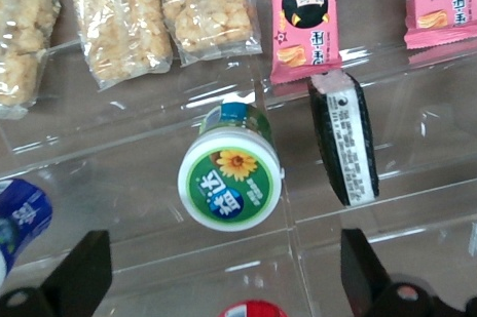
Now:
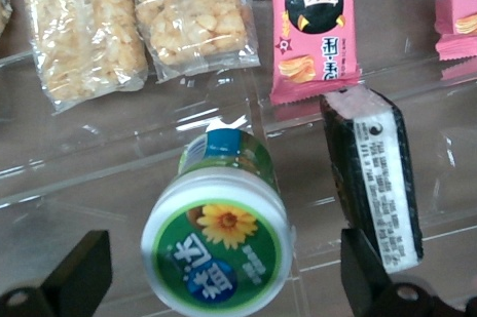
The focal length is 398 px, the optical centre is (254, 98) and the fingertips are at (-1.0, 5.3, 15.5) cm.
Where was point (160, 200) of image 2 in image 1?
[190, 149]
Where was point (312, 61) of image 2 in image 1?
[303, 49]
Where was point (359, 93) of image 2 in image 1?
[336, 75]
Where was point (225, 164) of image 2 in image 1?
[235, 125]
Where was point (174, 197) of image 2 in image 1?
[199, 146]
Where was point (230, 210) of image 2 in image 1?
[238, 154]
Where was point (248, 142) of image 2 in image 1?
[252, 111]
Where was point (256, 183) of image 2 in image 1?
[257, 137]
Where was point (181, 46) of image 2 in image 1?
[200, 38]
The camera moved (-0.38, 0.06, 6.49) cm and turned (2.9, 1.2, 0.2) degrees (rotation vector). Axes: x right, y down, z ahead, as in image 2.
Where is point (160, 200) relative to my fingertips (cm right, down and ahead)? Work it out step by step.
Same point in image 1: (190, 149)
Lens distortion: small
Corrected for the turn = (190, 149) rotated by (-2.9, -1.2, -0.2) degrees = (181, 170)
Disparity in y = 170 - 200 = -30 px
Pixels from centre = 170 - 98 = 72 px
Depth = (focal length * move down - pixels from centre * move ahead) / disparity = (398 * 0.06 - 72 * 6.49) / (-30) = (23.88 - 467.28) / (-30) = -443.4 / (-30) = 14.8 cm
Right of the camera = (x - centre x) * depth / focal length = (160 - 254) * 14.8 / 398 = -3.5 cm
Down from the camera = (y - centre y) * depth / focal length = (200 - 98) * 14.8 / 398 = 3.8 cm
Offset = (right, down, depth) - fingertips = (-3.5, 3.8, 14.8) - (-1.0, 5.3, 15.5) = (-2.5, -1.5, -0.7) cm
Is that point where the fingertips would close? maybe
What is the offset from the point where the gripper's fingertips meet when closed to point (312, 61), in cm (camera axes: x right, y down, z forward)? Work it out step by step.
Same point in image 1: (303, 49)
Lens distortion: small
Corrected for the turn = (303, 49) rotated by (-2.9, -1.2, -0.2) degrees = (294, 69)
Disparity in x = 294 - 312 = -18 px
Pixels from centre = 294 - 254 = 40 px
Depth = (focal length * move right - pixels from centre * move ahead) / disparity = (398 * (-0.38) - 40 * 6.49) / (-18) = (-151.24 - 259.6) / (-18) = -410.84 / (-18) = 22.8 cm
Right of the camera = (x - centre x) * depth / focal length = (312 - 254) * 22.8 / 398 = 3.3 cm
Down from the camera = (y - centre y) * depth / focal length = (61 - 98) * 22.8 / 398 = -2.1 cm
Offset = (right, down, depth) - fingertips = (3.3, -2.1, 22.8) - (-1.0, 5.3, 15.5) = (4.3, -7.4, 7.3) cm
Is that point where the fingertips would close? no
